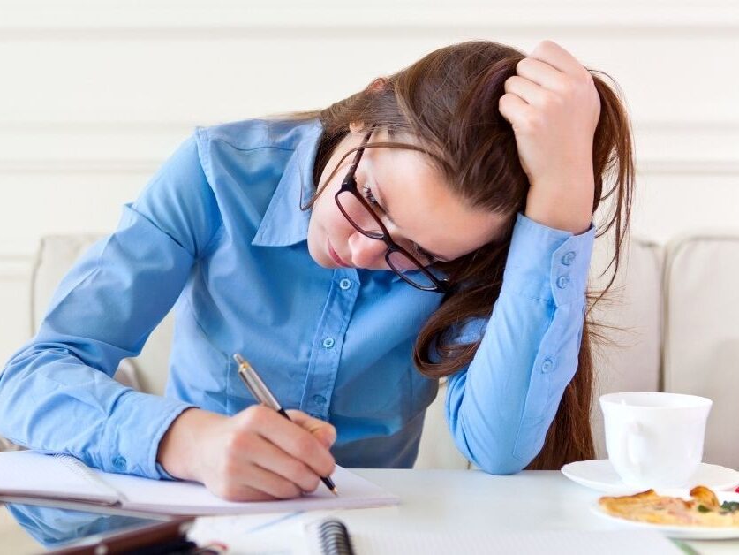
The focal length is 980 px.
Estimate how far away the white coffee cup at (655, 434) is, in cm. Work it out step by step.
Edges: (600, 405), (712, 405)
Real size ≈ 10.8 cm
Size in pixels = 712 - 600 = 112 px
Depth = focal length · real size / size in pixels = 980 · 10.8 / 112 = 94.5 cm
